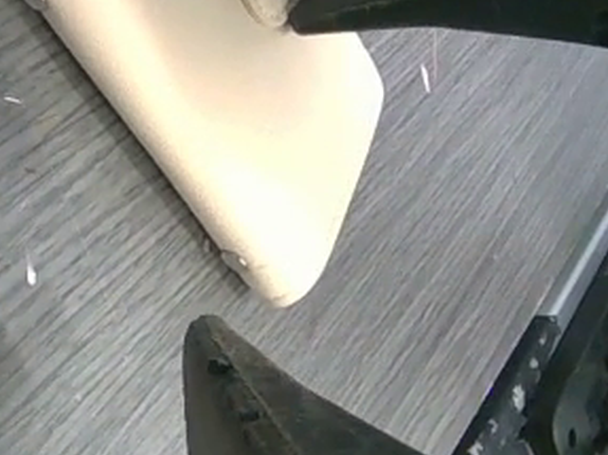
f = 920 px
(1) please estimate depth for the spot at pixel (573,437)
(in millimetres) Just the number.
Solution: 332
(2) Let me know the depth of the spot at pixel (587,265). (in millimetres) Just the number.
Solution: 376
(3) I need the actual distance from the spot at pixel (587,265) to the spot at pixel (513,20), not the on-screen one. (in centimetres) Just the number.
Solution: 22.1
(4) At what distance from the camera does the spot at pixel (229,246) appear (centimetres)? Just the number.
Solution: 19.9
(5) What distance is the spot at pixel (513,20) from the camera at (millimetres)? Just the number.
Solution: 171
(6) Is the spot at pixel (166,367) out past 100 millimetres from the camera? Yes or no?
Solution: yes
